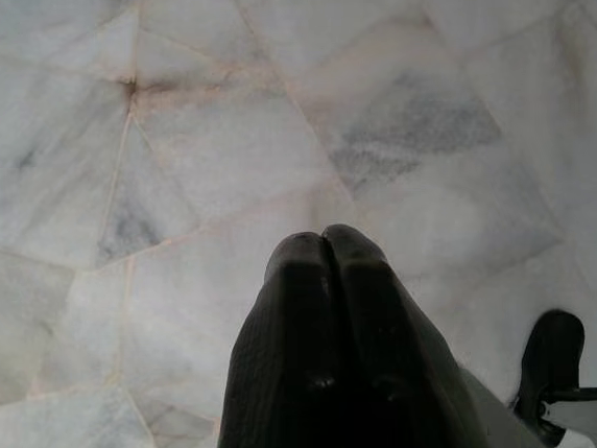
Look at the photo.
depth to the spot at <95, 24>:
70.3 cm
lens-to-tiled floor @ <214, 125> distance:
68.5 cm
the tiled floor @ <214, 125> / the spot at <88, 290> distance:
33.9 cm
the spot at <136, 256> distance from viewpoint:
68.3 cm
